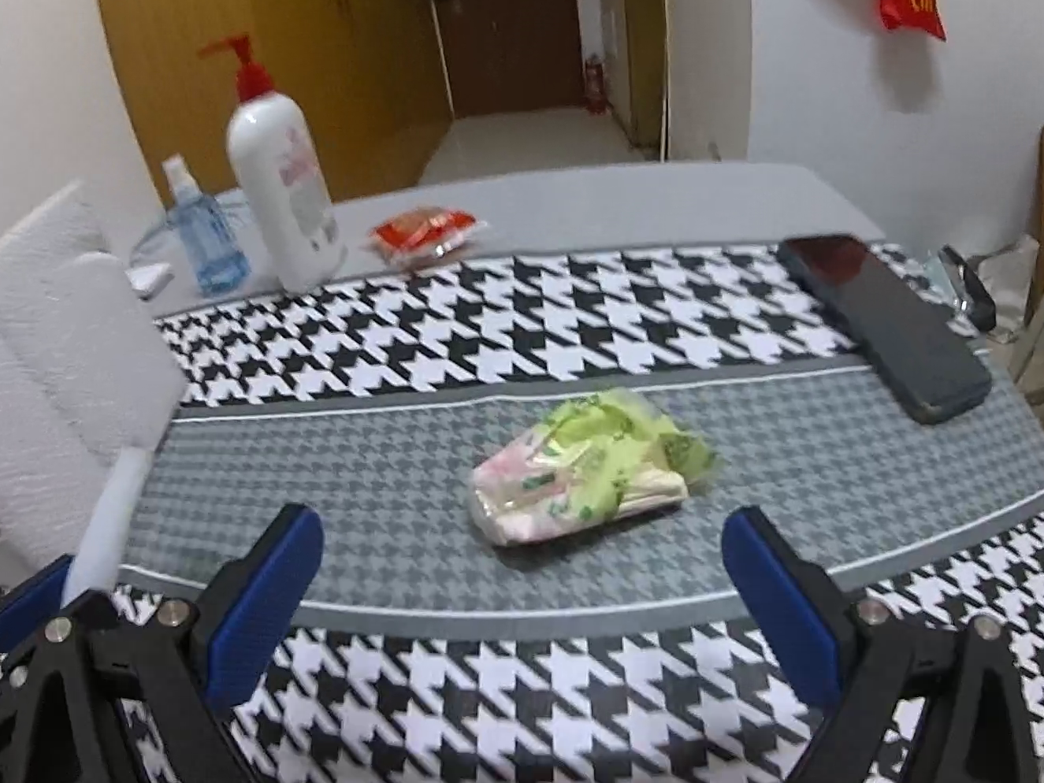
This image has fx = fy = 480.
### Filling the blank in 'the small blue spray bottle seen at x=205, y=235 is to the ___ of the dark phone', which word makes it false, left or right?
Right

### The arm nudges the dark phone directly toward the white pump bottle seen at x=279, y=204. In which image direction does the dark phone move, left or right?
Left

### To get the red packet seen at x=425, y=228 sharp after focusing on the dark phone, would the focus have to move closer in?
No

### To separate the red packet seen at x=425, y=228 from the small blue spray bottle seen at x=205, y=235 by inserting the gripper between them, on which side of the red packet seen at x=425, y=228 does it enter in the image, left or right?
Left

### Sweeping sideways from the photo's centre, which direction gets you to the white pump bottle seen at x=279, y=204 before you hit the edge, right or left?
Left

### To place a cup beside the red packet seen at x=425, y=228 on the side away from the green-and-pink plastic packet seen at x=584, y=468, should it go left or right of the red packet seen at x=425, y=228 in the image?
Left

